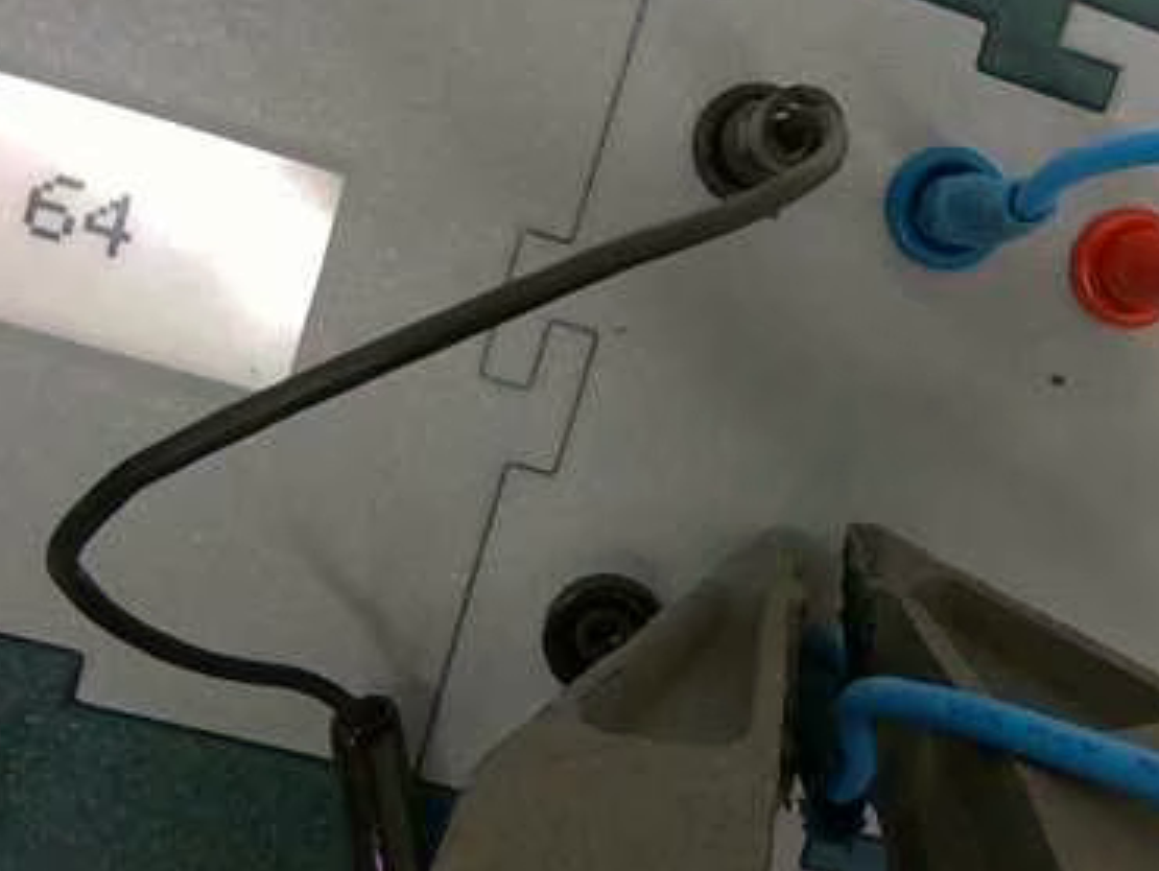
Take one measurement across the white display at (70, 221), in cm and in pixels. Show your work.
Physical size ≈ 2.5 cm
Edges: (40, 330), (104, 104)
Size in the image = √((104 - 40)² + (330 - 104)²) = 235 px
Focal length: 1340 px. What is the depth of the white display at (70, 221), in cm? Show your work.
Depth = focal length · physical size / size in the image = 1340 · 2.5 / 235 = 14.3 cm
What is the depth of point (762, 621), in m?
0.110
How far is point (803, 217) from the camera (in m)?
0.150
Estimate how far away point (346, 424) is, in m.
0.144
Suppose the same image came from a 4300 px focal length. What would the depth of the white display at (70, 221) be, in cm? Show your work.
Depth = focal length · physical size / size in the image = 4300 · 2.5 / 235 = 45.7 cm
